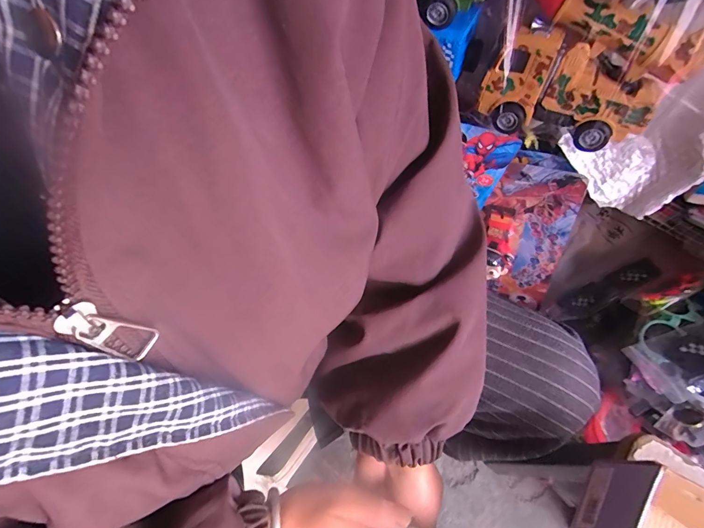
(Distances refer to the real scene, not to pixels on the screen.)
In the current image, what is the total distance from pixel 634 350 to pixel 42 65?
21.57 inches

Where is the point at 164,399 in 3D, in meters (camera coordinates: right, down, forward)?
(-0.068, 0.049, 0.132)

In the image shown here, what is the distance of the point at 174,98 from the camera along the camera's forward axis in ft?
0.380

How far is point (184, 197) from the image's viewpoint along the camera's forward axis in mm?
127

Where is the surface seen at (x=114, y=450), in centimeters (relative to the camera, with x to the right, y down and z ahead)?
(-8.1, 6.3, 12.5)

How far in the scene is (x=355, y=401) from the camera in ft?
0.943

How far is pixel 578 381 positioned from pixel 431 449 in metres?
0.143

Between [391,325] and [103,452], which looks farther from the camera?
[391,325]

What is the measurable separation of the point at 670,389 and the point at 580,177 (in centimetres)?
25.1

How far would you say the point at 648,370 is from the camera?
0.412 metres

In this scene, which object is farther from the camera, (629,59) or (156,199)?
(629,59)

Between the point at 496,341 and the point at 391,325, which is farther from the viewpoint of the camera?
the point at 496,341

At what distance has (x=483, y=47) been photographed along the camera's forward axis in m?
0.343

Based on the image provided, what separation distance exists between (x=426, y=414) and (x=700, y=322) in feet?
1.355

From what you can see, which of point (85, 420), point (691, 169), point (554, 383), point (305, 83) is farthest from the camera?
point (691, 169)

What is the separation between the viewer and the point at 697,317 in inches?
17.16

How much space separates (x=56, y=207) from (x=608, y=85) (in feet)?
1.222

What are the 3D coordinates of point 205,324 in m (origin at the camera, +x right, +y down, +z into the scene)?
(-0.060, 0.025, 0.149)

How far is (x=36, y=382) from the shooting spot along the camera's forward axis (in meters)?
0.105

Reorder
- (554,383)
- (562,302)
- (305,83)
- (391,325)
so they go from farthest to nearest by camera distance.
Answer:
(562,302) → (554,383) → (391,325) → (305,83)

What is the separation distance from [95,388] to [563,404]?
0.335 meters

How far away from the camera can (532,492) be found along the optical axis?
65.8 cm

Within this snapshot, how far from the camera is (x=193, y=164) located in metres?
0.125
